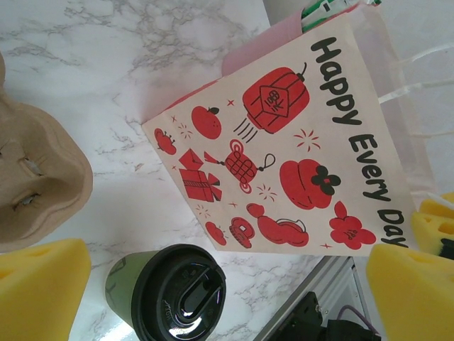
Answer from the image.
Horizontal position check: is the bag seen at (284, 142) right or left of the coffee in the image?
right
In the image, should the coffee move up or down to reach the bag seen at (284, 142)?
up
